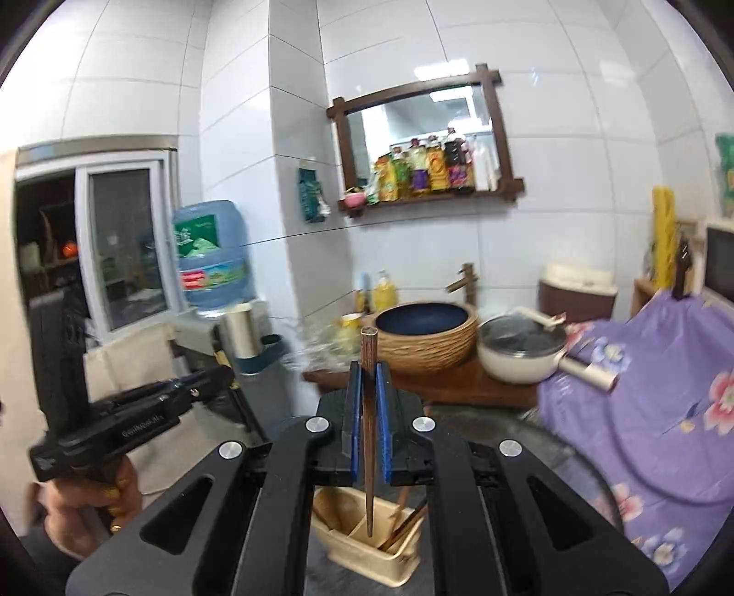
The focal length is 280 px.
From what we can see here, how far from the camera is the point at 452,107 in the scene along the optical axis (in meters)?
0.924

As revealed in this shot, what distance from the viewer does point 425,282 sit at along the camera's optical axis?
1.190 m

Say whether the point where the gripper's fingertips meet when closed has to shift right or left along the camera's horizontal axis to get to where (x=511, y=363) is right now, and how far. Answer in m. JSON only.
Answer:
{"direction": "right", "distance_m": 0.381}

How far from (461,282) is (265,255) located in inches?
29.00

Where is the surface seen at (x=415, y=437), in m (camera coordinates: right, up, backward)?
(0.015, -0.042, -0.077)

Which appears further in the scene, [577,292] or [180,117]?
[180,117]

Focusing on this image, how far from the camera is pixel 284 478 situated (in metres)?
0.058

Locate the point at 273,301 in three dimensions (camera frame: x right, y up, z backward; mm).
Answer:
(-359, -21, -1045)

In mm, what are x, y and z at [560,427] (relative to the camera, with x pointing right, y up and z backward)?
(505, -344, -551)

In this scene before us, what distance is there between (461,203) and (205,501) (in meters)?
1.146

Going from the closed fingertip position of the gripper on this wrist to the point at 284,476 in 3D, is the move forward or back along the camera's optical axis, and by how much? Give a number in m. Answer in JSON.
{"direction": "back", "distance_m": 0.071}

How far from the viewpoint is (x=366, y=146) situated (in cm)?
113.9

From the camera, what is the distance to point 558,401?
597 millimetres

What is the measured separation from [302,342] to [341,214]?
0.604 meters

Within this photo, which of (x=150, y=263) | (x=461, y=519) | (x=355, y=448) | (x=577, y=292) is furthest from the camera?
(x=150, y=263)

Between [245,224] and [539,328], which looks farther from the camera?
[245,224]

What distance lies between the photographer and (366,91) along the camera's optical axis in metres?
1.043

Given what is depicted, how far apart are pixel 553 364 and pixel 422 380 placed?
1.303 feet

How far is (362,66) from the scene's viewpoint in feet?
3.303

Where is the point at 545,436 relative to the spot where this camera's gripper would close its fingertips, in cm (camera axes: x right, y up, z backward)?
(40.1, -27.9, -35.5)

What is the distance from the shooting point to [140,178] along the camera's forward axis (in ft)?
2.764

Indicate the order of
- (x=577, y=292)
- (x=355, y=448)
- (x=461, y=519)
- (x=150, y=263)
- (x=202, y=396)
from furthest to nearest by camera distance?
1. (x=150, y=263)
2. (x=577, y=292)
3. (x=202, y=396)
4. (x=355, y=448)
5. (x=461, y=519)

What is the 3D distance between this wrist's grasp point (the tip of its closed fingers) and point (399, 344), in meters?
0.702

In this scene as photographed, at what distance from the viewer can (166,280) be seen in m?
0.989

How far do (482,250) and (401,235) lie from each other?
349 millimetres

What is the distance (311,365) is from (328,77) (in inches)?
53.19
